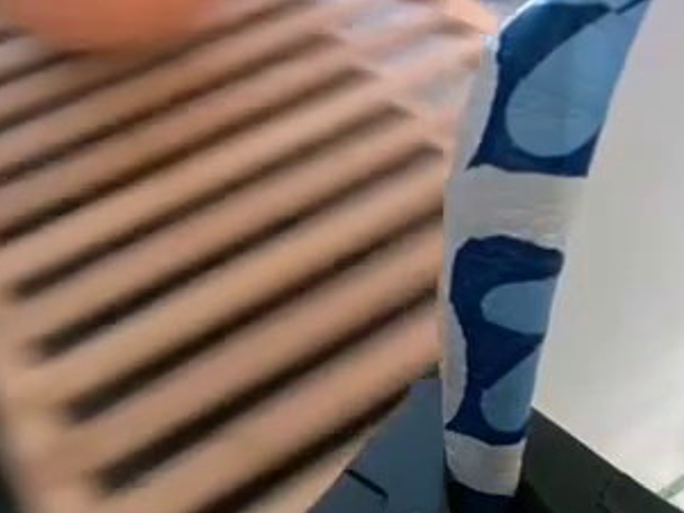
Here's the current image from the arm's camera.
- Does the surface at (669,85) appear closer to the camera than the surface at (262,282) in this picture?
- Yes.
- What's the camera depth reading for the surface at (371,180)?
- 29.1 centimeters.
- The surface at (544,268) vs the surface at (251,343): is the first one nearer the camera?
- Yes.
